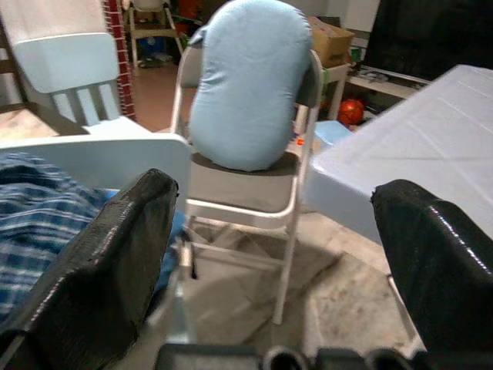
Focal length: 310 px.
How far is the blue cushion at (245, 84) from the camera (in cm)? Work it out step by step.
Actual size ≈ 28.6 cm
Endpoints: (198, 84), (299, 86)
Size in the image = √((299 - 198)² + (86 - 84)²) = 101 px
Depth = focal length × actual size / size in the image = 310 × 28.6 / 101 = 87.8 cm
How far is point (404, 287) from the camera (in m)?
0.09
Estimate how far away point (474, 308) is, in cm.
6.2
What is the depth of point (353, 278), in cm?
111.6
